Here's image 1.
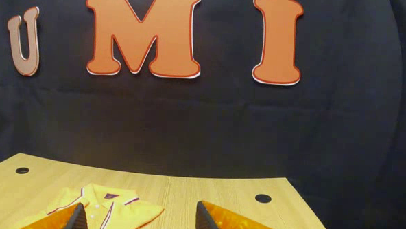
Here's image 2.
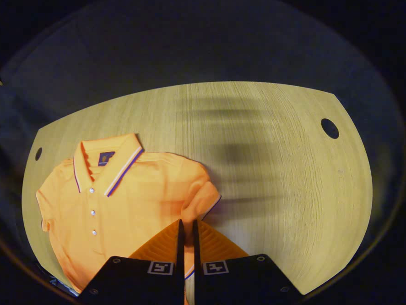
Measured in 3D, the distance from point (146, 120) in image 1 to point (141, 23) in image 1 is 327 mm.
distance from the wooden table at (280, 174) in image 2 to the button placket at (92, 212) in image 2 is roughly 311 mm
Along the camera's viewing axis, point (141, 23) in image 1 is 559 mm out.
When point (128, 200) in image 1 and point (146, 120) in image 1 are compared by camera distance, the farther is point (146, 120) in image 1.
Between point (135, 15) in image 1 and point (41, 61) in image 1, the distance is 377 mm.
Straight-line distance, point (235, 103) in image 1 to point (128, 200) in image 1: 418 mm.
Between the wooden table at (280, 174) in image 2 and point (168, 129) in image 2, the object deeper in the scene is point (168, 129) in image 2.
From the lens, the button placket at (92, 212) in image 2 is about 179 mm away.
